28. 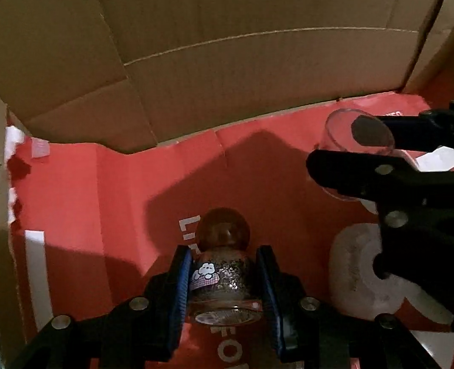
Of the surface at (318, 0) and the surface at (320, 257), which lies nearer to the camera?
the surface at (318, 0)

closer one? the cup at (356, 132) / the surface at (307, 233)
the cup at (356, 132)

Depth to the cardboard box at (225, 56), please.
12.5 centimeters

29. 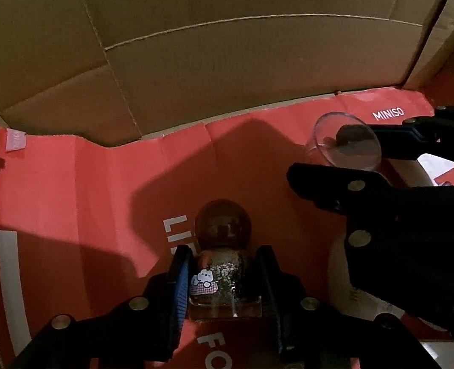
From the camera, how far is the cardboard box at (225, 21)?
10.3 centimeters

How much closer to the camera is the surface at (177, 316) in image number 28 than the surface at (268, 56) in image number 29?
4.9 centimeters

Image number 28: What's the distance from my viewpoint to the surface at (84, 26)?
8.4 centimeters

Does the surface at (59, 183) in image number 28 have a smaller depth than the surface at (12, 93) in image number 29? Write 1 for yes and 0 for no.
0

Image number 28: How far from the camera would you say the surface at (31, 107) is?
10.4 centimeters

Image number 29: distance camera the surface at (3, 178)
9.1 centimeters

